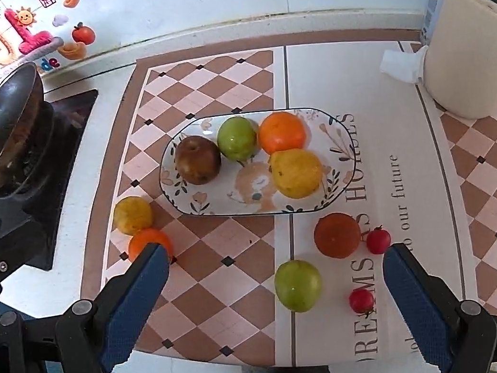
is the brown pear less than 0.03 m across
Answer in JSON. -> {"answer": false}
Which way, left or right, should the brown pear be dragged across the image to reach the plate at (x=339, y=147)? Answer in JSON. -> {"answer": "right"}
